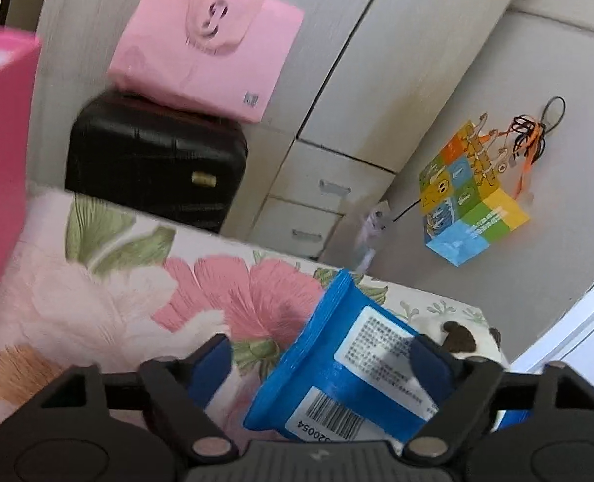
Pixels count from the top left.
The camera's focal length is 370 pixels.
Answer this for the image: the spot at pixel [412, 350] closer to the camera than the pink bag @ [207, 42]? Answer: Yes
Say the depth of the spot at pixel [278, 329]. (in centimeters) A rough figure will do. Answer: 22
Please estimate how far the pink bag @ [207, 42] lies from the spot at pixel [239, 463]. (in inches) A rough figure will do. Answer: 27
